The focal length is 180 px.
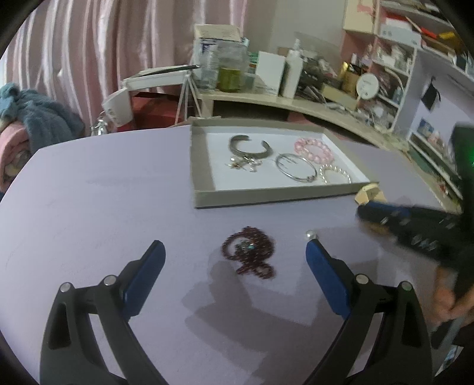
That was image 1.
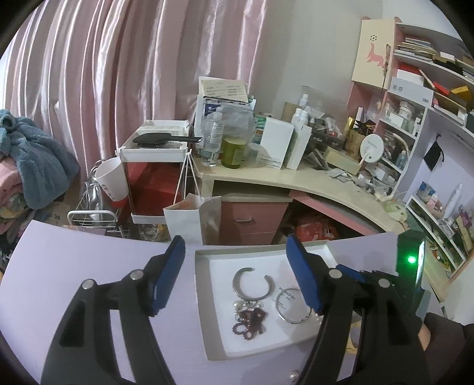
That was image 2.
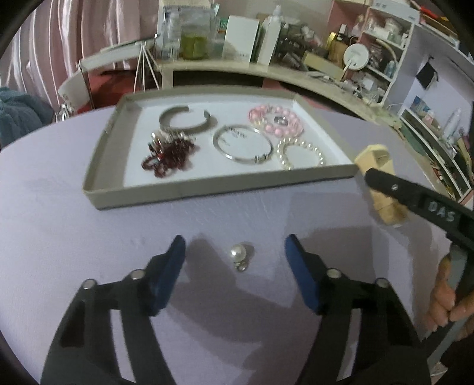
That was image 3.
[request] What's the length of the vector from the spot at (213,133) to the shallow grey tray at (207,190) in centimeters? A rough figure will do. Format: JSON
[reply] {"result_cm": 9}
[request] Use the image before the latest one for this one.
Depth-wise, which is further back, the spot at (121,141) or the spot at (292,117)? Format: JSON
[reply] {"result": "spot at (292,117)"}
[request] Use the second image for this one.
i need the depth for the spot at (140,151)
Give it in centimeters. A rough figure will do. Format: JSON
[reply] {"result_cm": 45}
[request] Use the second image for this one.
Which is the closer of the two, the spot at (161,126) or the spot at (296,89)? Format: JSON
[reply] {"result": "spot at (161,126)"}
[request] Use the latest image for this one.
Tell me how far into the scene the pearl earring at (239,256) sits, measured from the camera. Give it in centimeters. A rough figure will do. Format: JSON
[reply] {"result_cm": 12}
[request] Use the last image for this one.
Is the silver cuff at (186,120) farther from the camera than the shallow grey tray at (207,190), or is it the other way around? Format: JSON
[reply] {"result": "silver cuff"}
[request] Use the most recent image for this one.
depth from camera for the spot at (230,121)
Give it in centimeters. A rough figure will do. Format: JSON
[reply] {"result_cm": 23}
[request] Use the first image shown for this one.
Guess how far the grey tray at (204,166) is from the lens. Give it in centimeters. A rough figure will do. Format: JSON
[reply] {"result_cm": 25}
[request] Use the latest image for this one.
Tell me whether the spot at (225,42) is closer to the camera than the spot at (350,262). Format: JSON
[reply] {"result": false}
